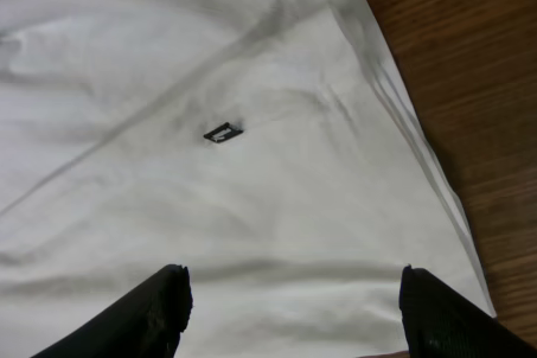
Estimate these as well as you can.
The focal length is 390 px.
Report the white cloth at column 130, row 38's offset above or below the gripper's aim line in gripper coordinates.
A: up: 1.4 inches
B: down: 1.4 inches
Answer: A
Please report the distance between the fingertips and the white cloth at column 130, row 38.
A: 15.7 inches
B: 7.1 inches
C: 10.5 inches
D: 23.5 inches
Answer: B
